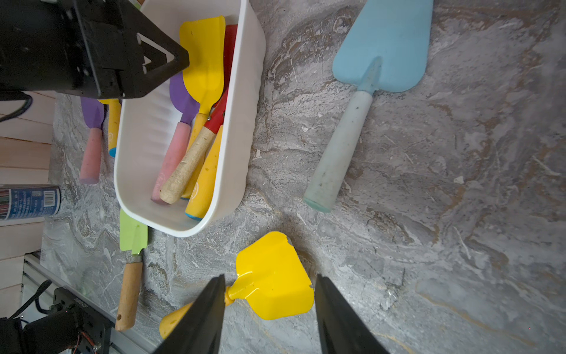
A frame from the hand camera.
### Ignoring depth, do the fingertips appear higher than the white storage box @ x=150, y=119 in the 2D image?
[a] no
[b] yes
a

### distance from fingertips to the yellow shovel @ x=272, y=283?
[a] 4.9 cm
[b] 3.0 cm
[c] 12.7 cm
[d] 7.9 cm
c

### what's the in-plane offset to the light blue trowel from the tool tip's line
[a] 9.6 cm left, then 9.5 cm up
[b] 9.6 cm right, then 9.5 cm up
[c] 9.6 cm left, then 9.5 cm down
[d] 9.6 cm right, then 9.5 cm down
b

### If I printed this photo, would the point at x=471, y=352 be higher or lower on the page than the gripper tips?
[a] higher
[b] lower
b

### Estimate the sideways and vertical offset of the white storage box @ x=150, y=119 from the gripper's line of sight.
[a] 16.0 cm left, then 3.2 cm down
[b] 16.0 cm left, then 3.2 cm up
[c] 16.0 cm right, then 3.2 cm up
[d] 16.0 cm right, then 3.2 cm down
b

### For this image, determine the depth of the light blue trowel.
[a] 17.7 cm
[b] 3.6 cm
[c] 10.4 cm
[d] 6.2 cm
a

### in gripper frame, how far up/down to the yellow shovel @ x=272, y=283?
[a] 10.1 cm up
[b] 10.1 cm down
b

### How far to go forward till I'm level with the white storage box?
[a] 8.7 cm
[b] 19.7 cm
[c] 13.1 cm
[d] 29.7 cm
b

